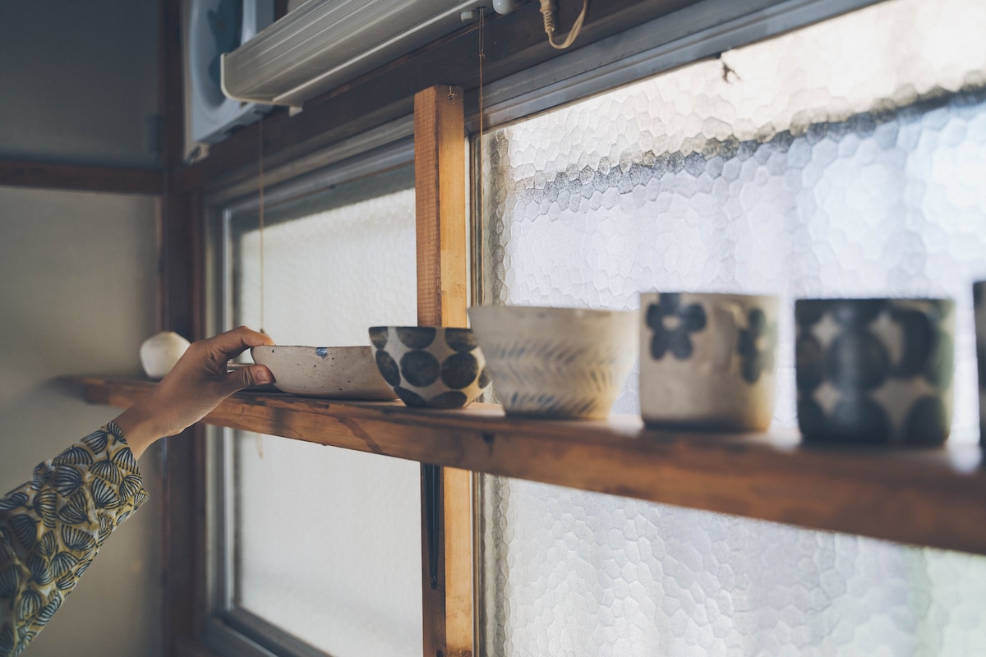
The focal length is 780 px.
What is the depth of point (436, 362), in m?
0.89
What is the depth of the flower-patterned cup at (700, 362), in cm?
62.7
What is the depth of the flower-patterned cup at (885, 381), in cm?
54.6
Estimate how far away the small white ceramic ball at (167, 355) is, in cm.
189.4
